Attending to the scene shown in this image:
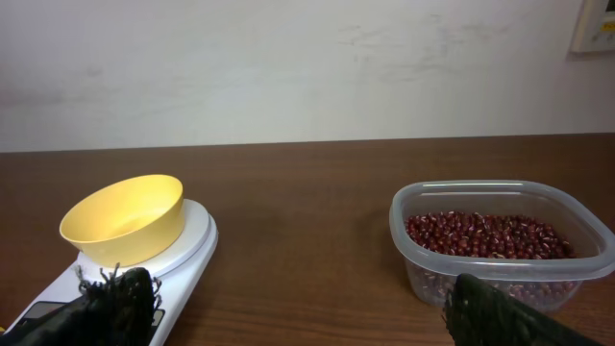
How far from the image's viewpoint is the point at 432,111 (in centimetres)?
56.8

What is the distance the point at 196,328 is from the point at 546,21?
2.066 ft

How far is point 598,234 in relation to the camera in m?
0.238

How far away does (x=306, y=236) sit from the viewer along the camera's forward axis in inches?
15.01

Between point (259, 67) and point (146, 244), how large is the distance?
391 millimetres

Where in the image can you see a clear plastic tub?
(500, 280)

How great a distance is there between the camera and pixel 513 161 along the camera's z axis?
0.485 metres

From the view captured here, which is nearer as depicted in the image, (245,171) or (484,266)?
(484,266)

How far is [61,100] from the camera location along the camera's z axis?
26.70 inches

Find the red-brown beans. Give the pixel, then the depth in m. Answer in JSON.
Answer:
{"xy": [485, 235], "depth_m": 0.283}

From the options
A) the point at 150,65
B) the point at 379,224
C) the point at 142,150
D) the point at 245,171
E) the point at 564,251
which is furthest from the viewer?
the point at 142,150

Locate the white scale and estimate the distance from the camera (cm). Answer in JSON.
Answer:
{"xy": [187, 251], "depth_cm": 32.6}

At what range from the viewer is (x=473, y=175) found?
463 mm

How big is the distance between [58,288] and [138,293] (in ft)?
1.039

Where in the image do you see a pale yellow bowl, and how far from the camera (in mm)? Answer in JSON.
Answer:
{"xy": [126, 218], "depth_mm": 372}

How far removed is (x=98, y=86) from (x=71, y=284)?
48.4cm

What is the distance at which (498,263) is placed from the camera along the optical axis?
0.218 meters

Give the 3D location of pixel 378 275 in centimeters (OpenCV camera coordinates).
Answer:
(7.5, 10.5, 31.7)

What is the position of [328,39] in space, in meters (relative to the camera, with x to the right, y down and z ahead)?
(0.040, -0.229, 0.537)

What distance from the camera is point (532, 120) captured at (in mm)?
550

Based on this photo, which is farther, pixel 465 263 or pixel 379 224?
pixel 379 224
